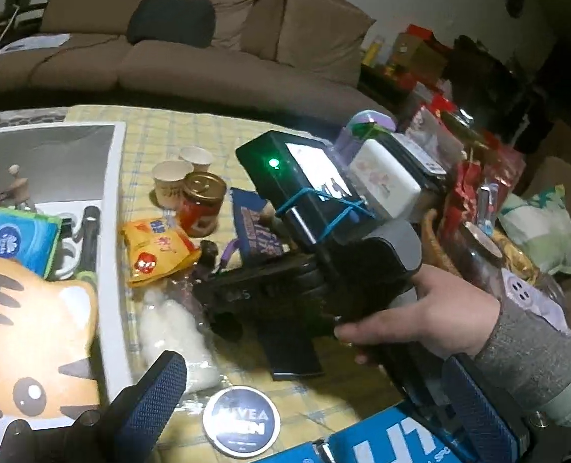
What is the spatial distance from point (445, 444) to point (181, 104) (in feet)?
3.690

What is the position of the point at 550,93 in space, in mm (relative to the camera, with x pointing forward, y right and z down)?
(2087, 2675, -1571)

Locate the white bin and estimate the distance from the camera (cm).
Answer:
(115, 231), 17.2 cm

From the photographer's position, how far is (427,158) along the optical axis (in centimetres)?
50.6

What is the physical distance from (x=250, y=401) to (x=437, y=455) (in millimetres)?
154

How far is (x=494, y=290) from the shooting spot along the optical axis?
13.88 inches

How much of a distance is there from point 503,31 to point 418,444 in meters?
3.363

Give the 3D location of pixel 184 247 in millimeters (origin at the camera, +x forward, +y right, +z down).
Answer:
(271, -92, 13)

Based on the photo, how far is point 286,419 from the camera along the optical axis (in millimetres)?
219

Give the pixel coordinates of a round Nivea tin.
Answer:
(242, 424)

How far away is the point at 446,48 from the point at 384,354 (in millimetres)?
2453

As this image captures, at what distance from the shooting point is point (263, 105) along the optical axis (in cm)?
109.2

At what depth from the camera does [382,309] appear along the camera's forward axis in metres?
0.176

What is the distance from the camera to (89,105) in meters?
0.483

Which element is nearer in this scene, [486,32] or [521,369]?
[521,369]

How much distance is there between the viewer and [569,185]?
110.0 cm

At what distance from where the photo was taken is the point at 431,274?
178mm

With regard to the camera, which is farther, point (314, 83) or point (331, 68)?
point (331, 68)

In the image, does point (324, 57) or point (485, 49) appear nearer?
point (324, 57)
